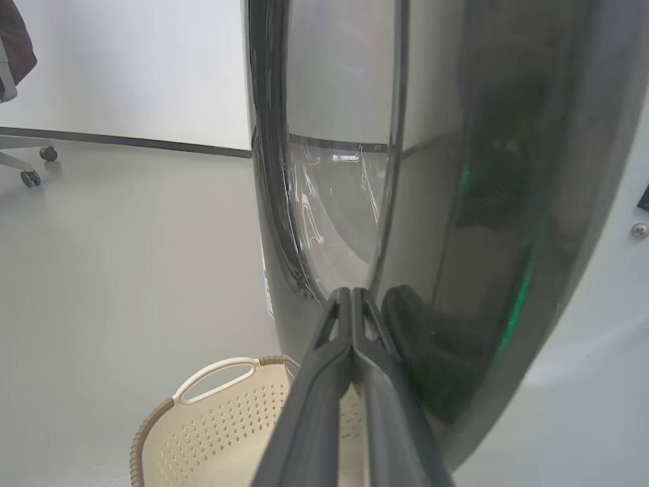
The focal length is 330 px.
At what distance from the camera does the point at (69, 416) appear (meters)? Around 0.481 meters.
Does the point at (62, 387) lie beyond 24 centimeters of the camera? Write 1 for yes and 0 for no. 1
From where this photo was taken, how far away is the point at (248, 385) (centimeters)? The camera is 45.3 centimeters from the point at (248, 385).
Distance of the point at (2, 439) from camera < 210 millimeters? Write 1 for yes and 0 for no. 0
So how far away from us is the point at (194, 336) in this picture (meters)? Around 0.620 meters.
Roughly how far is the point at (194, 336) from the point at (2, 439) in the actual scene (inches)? ~11.1 inches
